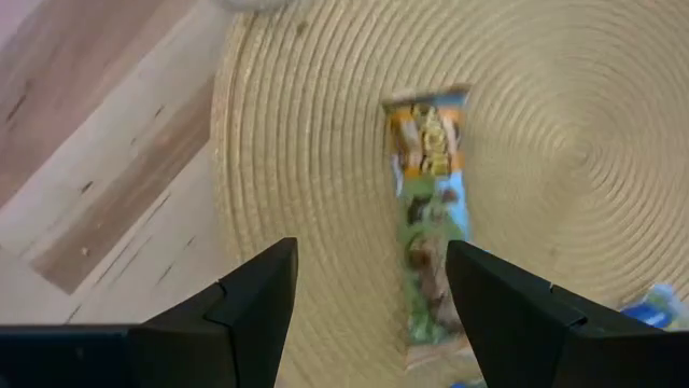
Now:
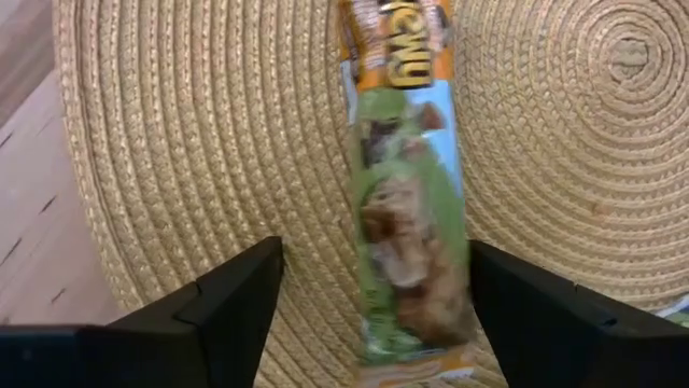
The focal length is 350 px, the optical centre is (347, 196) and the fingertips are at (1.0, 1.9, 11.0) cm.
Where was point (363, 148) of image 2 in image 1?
[408, 212]
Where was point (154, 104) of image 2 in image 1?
[272, 178]
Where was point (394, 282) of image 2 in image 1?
[428, 294]
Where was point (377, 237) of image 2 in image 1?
[418, 267]
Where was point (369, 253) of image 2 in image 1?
[412, 277]
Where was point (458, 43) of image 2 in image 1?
[466, 146]
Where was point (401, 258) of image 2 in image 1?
[432, 280]
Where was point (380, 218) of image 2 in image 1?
[420, 255]
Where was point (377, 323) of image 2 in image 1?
[419, 320]
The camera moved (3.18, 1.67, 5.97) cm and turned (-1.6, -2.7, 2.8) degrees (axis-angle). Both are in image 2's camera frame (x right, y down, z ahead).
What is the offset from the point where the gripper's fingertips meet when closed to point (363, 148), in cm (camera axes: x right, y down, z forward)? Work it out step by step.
Match in image 1: (408, 212)
Lens distortion: small
Corrected for the turn = (408, 212) rotated by (1.6, 2.7, -2.8) degrees = (426, 199)
Parallax in x = 426 - 363 = 63 px
Pixels from centre = 426 - 347 = 79 px
Depth = (focal length * move right - pixels from centre * move ahead) / parallax = (350 * 3.18 - 79 * 5.97) / 63 = (1113 - 471.63) / 63 = 641.37 / 63 = 10.2 cm
Right of the camera = (x - centre x) * depth / focal length = (363 - 347) * 10.2 / 350 = 0.5 cm
Down from the camera = (y - centre y) * depth / focal length = (148 - 196) * 10.2 / 350 = -1.4 cm
Offset = (right, down, depth) - fingertips = (0.5, -1.4, 10.2) - (1.0, 1.9, 11.0) = (-0.5, -3.3, -0.8) cm
Between the fingers? no
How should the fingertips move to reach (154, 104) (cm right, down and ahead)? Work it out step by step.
Match in image 1: (272, 178)
Lens distortion: small
Corrected for the turn = (272, 178) rotated by (1.6, 2.7, -2.8) degrees = (288, 172)
Parallax in x = 288 - 154 = 134 px
Pixels from centre = 288 - 347 = -59 px
Depth = (focal length * move right - pixels from centre * move ahead) / parallax = (350 * 3.18 - (-59) * 5.97) / 134 = (1113 - (-352.23)) / 134 = 1465.23 / 134 = 10.9 cm
Right of the camera = (x - centre x) * depth / focal length = (154 - 347) * 10.9 / 350 = -6.0 cm
Down from the camera = (y - centre y) * depth / focal length = (104 - 196) * 10.9 / 350 = -2.9 cm
Offset = (right, down, depth) - fingertips = (-6.0, -2.9, 10.9) - (1.0, 1.9, 11.0) = (-7.0, -4.8, -0.1) cm
Between the fingers? no
